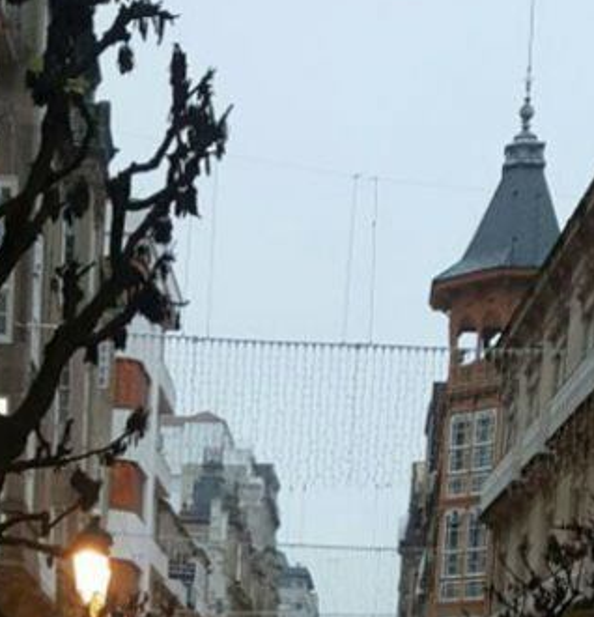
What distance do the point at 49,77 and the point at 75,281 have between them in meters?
1.77

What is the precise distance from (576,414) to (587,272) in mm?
4160

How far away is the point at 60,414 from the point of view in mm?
39274

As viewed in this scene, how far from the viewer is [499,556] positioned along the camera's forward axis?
5026 centimetres

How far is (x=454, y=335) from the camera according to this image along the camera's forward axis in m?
72.4

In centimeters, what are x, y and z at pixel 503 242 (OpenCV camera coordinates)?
(795, -254, 7080)

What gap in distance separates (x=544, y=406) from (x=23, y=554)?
18.4 m

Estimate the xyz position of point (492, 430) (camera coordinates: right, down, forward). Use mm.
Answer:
(7136, 4506, 66755)

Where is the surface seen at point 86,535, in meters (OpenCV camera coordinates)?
(-2.05, 2.22, 17.46)

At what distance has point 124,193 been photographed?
9.82 m

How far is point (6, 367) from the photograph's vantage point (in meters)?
30.9

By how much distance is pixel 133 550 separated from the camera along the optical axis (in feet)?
173

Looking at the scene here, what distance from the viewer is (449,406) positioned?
2744 inches

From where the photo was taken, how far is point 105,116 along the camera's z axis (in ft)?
123

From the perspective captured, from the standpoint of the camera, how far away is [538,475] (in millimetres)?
43383

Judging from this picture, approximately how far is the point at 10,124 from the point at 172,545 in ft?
138
